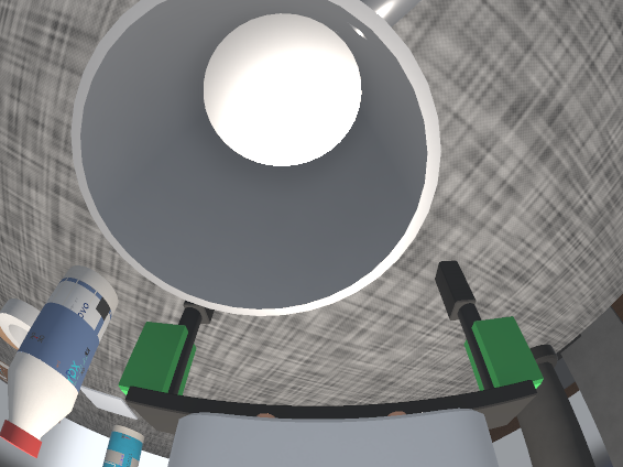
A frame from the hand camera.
**Question:** Which is closest to the pincers, the bottle at (56, 357) or the mug at (260, 136)? Answer in a sentence.
**Answer:** Of the bottle at (56, 357) and the mug at (260, 136), the fingers are closer to the mug.

**Question:** whats the distance gripper tips -> the surface at (310, 326)
Answer in a sentence.
**Answer:** The gap between the jaw tips and the surface at (310, 326) is about 5.0 inches.

**Question:** How much do the fingers need to go left or right to get in line with the surface at (426, 36)? Answer in a sentence.
**Answer:** Relative to the jaws, the side-to-side position of the surface at (426, 36) is 1.9 inches right.

